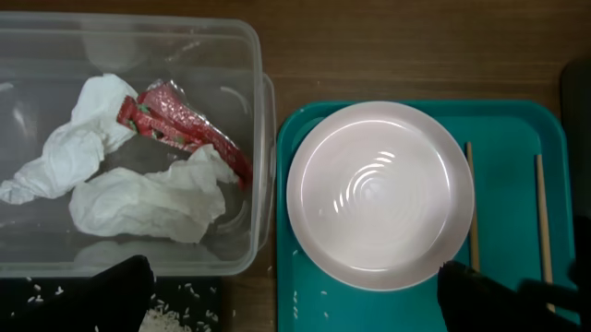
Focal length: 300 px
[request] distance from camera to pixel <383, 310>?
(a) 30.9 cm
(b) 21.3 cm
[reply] a
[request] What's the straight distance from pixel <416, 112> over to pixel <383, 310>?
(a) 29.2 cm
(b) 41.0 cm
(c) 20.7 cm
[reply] c
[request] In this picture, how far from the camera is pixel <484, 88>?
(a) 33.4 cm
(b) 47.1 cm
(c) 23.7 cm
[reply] a
